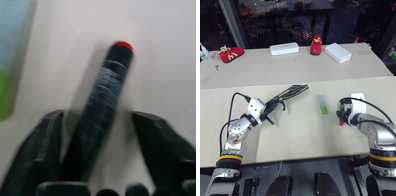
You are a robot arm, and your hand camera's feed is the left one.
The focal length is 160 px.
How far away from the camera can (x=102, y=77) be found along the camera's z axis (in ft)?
0.334

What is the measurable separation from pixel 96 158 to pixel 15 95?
7.2 centimetres

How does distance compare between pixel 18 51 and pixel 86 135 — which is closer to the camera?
pixel 86 135

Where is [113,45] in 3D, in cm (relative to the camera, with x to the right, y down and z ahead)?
(1.1, -3.7, 11.5)

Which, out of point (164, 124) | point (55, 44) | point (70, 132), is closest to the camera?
point (164, 124)

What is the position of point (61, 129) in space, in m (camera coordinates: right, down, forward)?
(-0.022, 0.019, 0.097)

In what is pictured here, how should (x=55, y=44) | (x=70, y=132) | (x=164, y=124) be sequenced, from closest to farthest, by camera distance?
(x=164, y=124) < (x=70, y=132) < (x=55, y=44)

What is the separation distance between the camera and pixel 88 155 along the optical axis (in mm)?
84

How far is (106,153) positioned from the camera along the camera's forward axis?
0.332 ft

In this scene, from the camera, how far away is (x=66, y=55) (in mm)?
125

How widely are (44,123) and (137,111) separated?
0.207ft

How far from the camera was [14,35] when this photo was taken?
0.405 feet

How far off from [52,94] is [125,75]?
0.173 feet

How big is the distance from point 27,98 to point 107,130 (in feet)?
0.201

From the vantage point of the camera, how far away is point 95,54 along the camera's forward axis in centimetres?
12.6

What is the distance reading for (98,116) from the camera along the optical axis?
91mm

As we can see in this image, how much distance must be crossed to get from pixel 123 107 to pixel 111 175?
0.044 meters

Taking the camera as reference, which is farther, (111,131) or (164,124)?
(111,131)

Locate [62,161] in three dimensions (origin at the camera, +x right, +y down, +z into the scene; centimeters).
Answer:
(-2.0, 3.5, 8.8)

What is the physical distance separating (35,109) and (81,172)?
53 millimetres

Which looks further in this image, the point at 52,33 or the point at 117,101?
the point at 52,33

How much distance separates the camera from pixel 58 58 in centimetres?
12.4

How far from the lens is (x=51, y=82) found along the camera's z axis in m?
0.116
